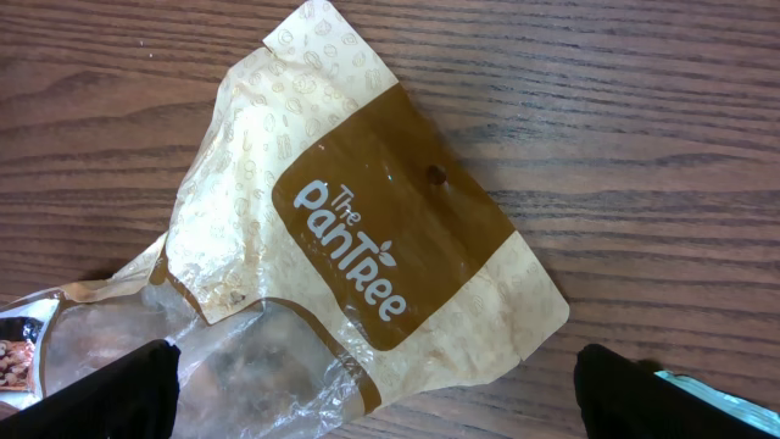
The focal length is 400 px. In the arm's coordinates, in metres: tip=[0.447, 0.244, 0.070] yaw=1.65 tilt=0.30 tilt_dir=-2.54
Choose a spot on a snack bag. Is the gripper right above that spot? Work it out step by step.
Snack bag: at (343, 284)
Spot straight below the gripper: (405, 298)
Gap right in the image ≈ -0.022 m
Gap up in the image ≈ 0.005 m
Image right, in the arm's axes = (cos(yaw), sin(yaw)) = (cos(1.65), sin(1.65)) = (-0.079, 0.997)
Image up, in the arm's axes = (-sin(yaw), cos(yaw)) = (-0.997, -0.079)
Move = gap right * image right + gap up * image up = -0.022 * (-0.079, 0.997) + 0.005 * (-0.997, -0.079) = (-0.003, -0.022) m
Target = tip + move = (0.447, 0.244) + (-0.003, -0.022) = (0.444, 0.222) m
Distance to move = sqrt((-0.003)^2 + (-0.022)^2) = 0.022 m
Lined up (within 0.02 m)? 0.022 >= 0.02, so no
